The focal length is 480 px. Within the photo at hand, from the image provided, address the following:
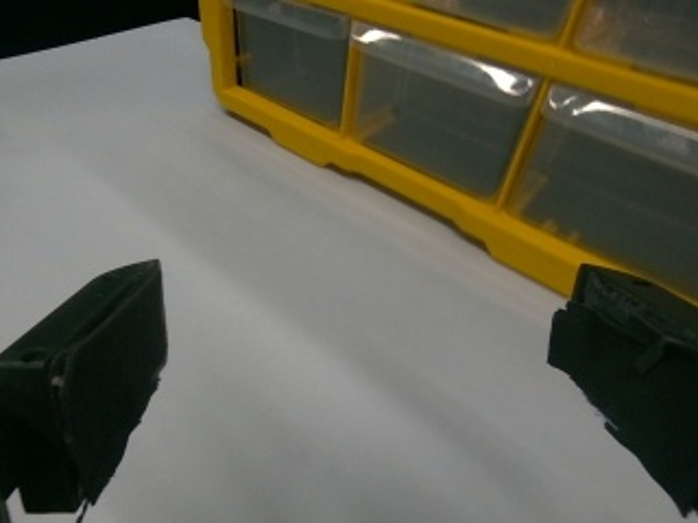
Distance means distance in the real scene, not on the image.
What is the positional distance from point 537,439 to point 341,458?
0.087 metres

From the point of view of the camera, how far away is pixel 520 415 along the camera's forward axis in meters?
0.221

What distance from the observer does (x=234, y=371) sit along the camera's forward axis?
221 mm

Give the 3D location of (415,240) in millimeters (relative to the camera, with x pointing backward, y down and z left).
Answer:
(-304, -13, -41)

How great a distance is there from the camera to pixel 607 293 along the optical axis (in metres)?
0.084

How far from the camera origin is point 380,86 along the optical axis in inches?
11.86

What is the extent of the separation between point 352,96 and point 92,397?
288mm

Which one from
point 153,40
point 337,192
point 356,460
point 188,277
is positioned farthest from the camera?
point 153,40

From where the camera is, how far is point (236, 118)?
402 mm

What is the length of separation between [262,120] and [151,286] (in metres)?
0.311

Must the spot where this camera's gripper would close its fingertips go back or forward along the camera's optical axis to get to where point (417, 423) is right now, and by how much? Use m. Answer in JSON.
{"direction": "forward", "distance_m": 0.099}

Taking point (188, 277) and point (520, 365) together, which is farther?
point (188, 277)

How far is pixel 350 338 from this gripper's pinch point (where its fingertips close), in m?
0.133

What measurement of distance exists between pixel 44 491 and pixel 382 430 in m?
0.161

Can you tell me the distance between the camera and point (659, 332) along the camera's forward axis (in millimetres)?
73

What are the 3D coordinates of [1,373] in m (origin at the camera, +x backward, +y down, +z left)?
(-0.057, 0.014, 0.044)

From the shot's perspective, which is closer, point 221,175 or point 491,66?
point 491,66

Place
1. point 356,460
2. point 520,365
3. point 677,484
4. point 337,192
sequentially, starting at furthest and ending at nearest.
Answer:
1. point 337,192
2. point 520,365
3. point 356,460
4. point 677,484

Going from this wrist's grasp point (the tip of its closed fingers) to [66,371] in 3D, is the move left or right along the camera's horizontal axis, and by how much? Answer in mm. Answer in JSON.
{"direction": "left", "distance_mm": 38}

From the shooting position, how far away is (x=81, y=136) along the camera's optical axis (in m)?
0.362

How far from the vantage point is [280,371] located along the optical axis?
0.224 metres

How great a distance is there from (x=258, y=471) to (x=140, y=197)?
20.6 cm

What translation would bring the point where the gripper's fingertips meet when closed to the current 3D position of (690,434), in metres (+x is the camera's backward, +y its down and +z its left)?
(0.044, 0.018, -0.046)

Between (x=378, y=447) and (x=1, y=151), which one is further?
(x=1, y=151)

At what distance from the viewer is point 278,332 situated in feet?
0.787

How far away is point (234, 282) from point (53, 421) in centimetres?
20.5

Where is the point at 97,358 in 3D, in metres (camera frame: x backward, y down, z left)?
(-0.067, 0.014, 0.037)
